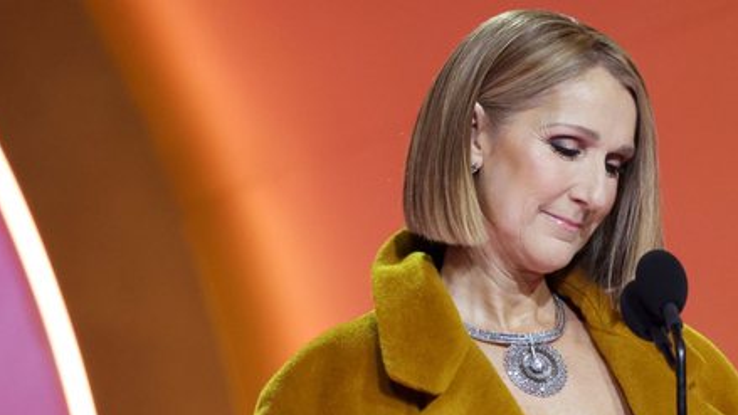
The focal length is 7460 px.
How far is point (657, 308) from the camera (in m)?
6.269
